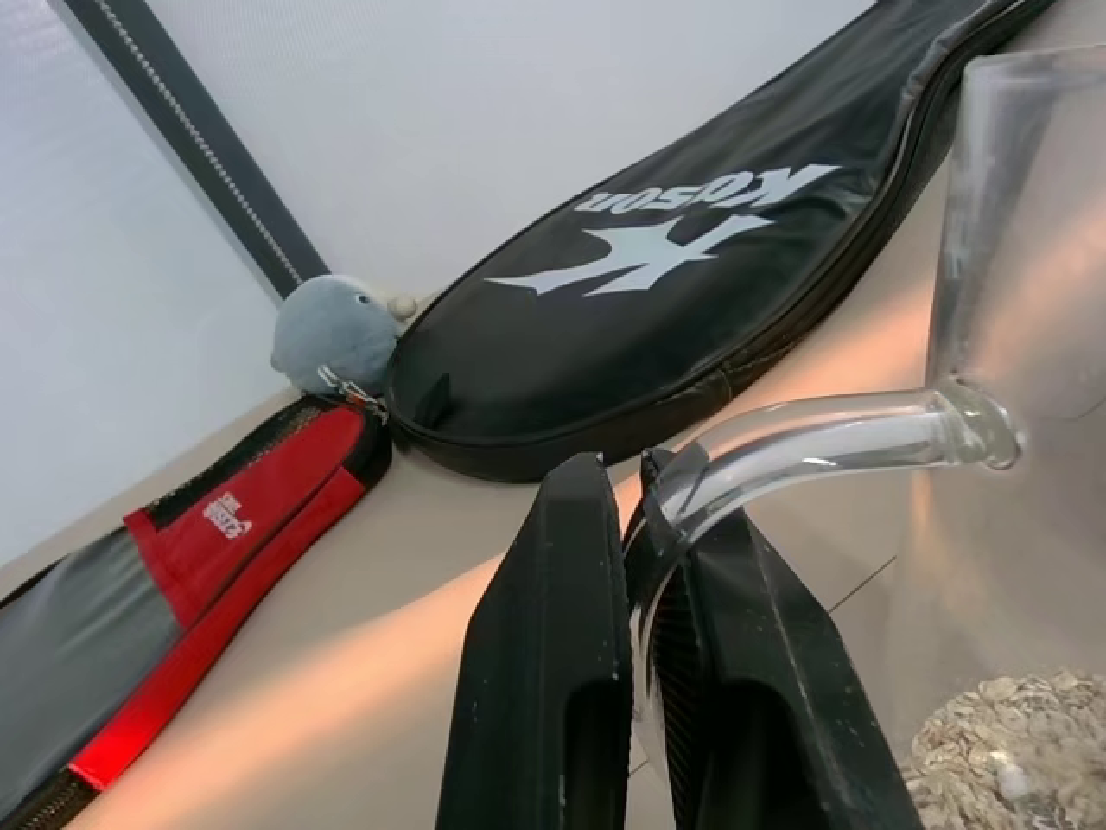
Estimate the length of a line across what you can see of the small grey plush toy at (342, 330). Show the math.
True size ≈ 6.6 cm
Edges: (322, 397), (357, 281)
Size in the image = √((357 - 322)² + (397 - 281)²) = 121 px
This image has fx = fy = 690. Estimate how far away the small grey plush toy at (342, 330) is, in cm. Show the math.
Depth = focal length × true size / size in the image = 690 × 6.6 / 121 = 37.6 cm
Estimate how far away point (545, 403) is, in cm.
26.8
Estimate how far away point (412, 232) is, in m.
0.676
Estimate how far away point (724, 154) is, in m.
0.383
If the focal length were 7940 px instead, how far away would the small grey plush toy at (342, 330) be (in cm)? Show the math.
Depth = focal length × true size / size in the image = 7940 × 6.6 / 121 = 433.1 cm
